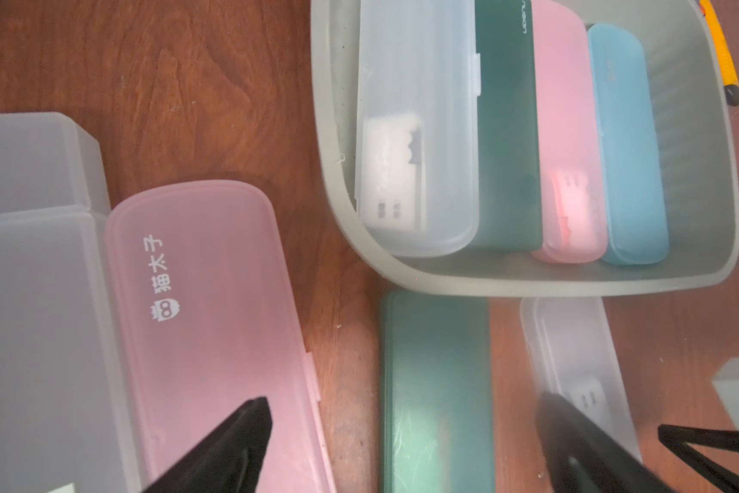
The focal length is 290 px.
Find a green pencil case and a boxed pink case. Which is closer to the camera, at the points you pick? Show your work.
Green pencil case: pixel (436, 386), depth ~ 17.5 cm
Boxed pink case: pixel (210, 330), depth ~ 14.2 cm
Depths: 14.2 < 17.5
Closer to the camera: boxed pink case
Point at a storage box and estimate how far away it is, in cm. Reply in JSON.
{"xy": [648, 6], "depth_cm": 27.1}
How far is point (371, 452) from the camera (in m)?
0.179
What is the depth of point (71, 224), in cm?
12.5
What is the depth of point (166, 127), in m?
0.161
